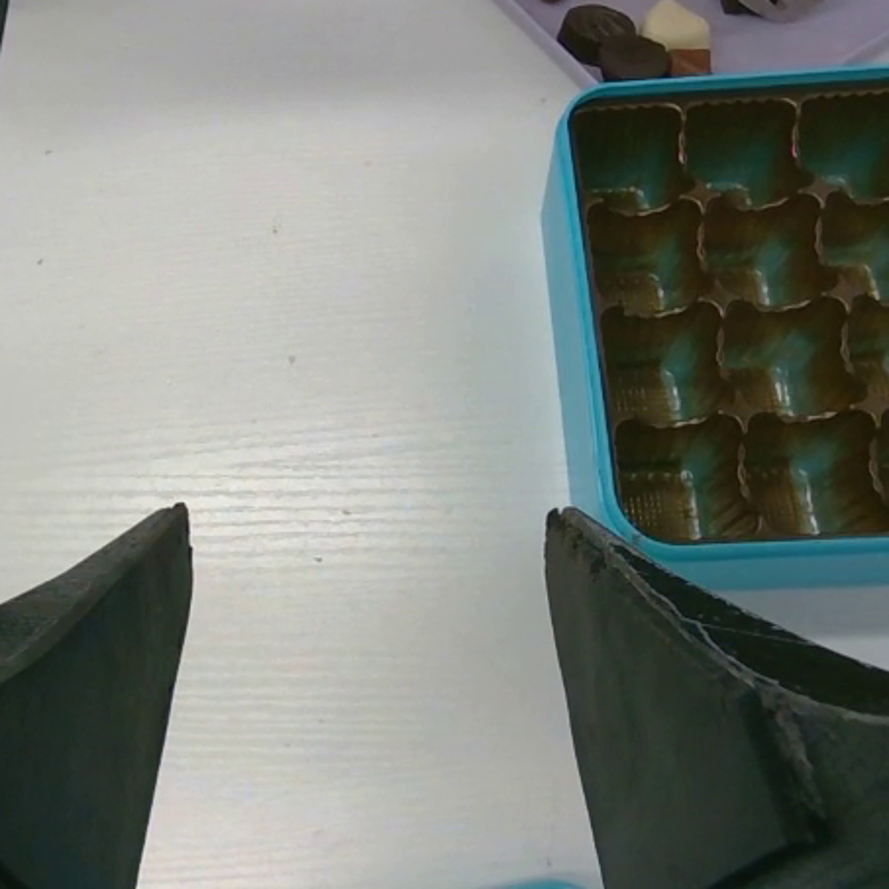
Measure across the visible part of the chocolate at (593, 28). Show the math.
Real size ~ 2.8 cm
Endpoints: (568, 50), (616, 10)
Apparent size = sqrt((616 - 568)**2 + (50 - 10)**2) = 62 px
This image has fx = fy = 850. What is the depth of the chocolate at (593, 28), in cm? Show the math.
Depth = focal length * real size / apparent size = 850 * 2.8 / 62 = 38.4 cm
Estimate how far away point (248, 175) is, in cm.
38.9
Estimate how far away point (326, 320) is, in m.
0.358
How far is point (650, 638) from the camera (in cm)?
9.1
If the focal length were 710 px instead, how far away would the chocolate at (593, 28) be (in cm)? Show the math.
Depth = focal length * real size / apparent size = 710 * 2.8 / 62 = 32.1 cm
